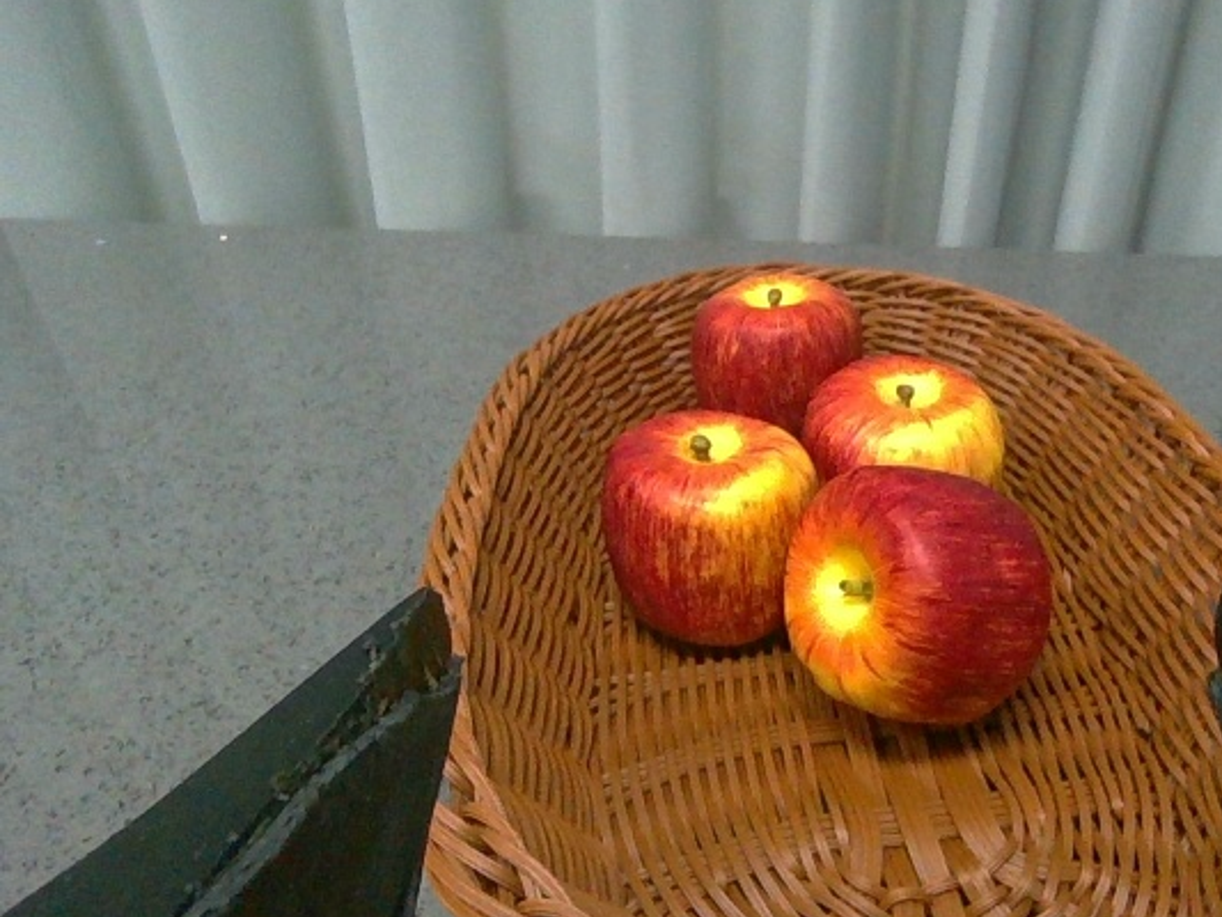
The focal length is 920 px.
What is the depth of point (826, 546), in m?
0.246
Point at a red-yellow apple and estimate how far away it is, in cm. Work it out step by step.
Location: (920, 569)
Edges: (788, 569), (1049, 621)
Size in the image = √((1049 − 788)² + (621 − 569)²) = 266 px
True size ≈ 6.9 cm
Depth = focal length × true size / size in the image = 920 × 6.9 / 266 = 23.9 cm
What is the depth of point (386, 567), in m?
0.336
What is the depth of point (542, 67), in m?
0.643
